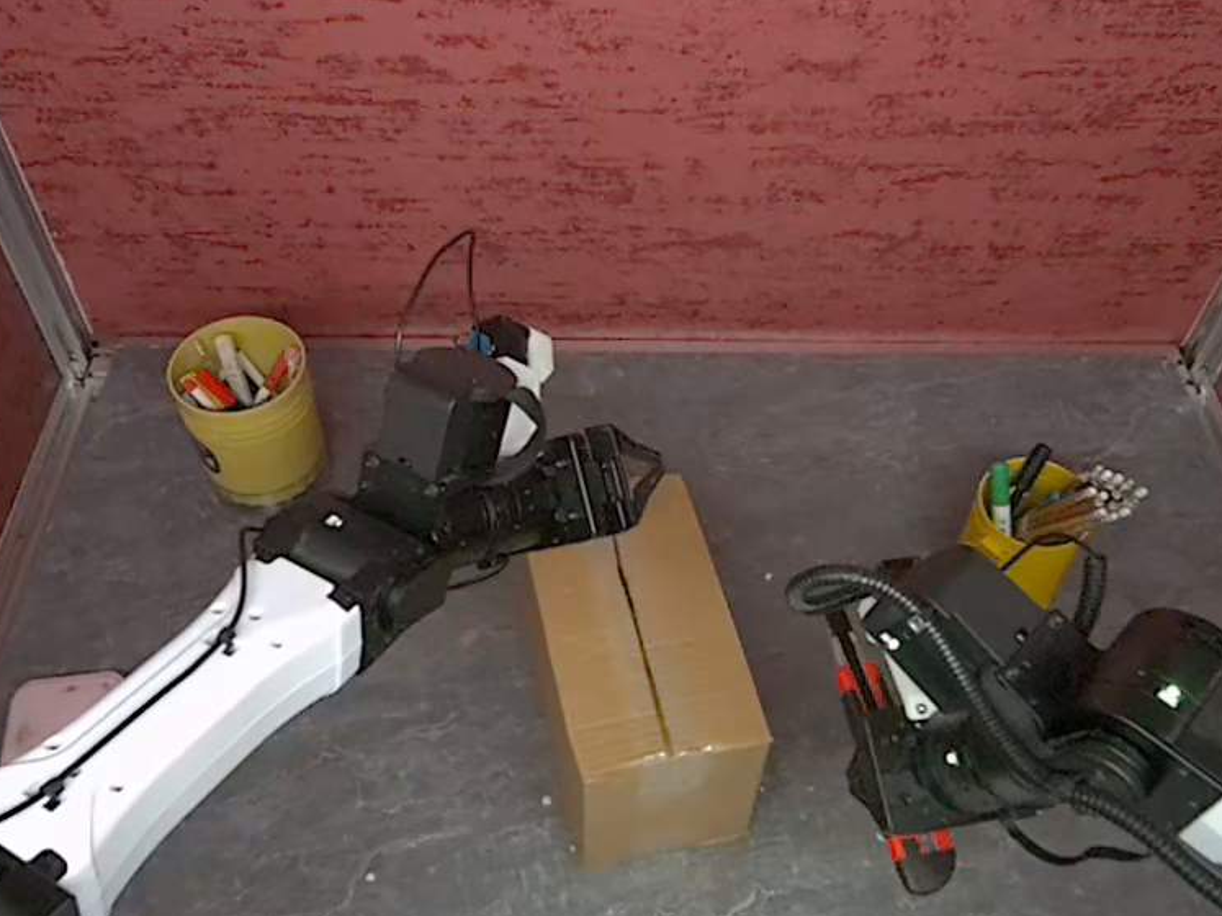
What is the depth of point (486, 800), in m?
0.927
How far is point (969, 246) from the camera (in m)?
1.160
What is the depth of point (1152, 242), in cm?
116.7
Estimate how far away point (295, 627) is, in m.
0.543
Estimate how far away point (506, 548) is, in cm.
69.5
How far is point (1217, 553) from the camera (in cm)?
108.4
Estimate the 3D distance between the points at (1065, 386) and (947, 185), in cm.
25.9
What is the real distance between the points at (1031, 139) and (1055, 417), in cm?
28.2
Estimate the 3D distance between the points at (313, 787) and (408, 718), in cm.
9.1
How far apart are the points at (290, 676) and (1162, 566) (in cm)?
85.2
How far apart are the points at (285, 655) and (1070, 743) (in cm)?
33.9
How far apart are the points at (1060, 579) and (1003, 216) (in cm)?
36.2
